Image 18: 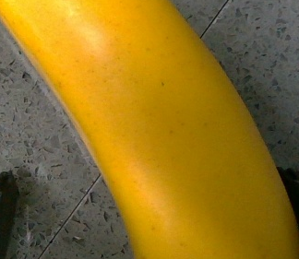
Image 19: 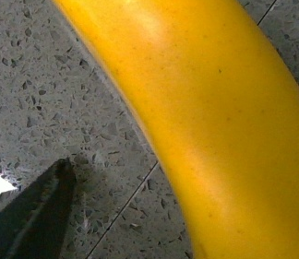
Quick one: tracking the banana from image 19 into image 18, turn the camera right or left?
left
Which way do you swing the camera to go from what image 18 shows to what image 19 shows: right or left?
left
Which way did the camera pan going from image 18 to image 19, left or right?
left
